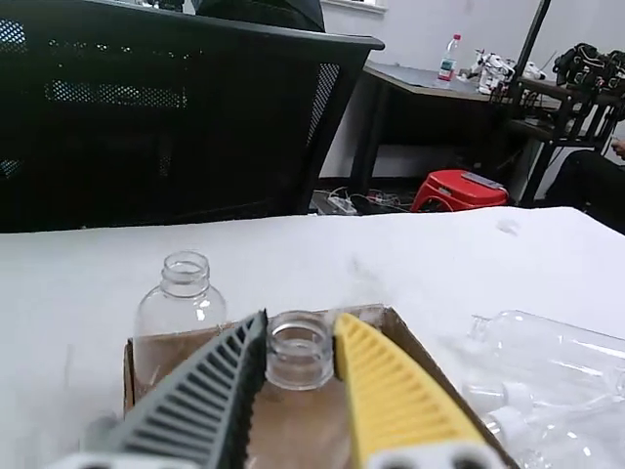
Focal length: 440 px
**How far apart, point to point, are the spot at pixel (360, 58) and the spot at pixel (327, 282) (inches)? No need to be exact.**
The 3D distance between the spot at pixel (360, 58) and the spot at pixel (327, 282) comes to 12 inches.

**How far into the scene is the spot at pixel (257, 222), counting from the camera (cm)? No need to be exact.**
Along the camera's viewing axis, the spot at pixel (257, 222) is 46 centimetres out.

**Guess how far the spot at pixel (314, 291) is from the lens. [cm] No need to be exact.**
In this image, the depth of the spot at pixel (314, 291) is roughly 37 centimetres.

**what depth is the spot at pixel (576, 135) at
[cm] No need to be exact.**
From where the picture was taken, the spot at pixel (576, 135) is about 160 centimetres away.

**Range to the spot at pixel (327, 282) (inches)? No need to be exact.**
The estimated depth of the spot at pixel (327, 282) from the camera is 15 inches.

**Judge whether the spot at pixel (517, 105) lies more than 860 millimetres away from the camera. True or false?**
true

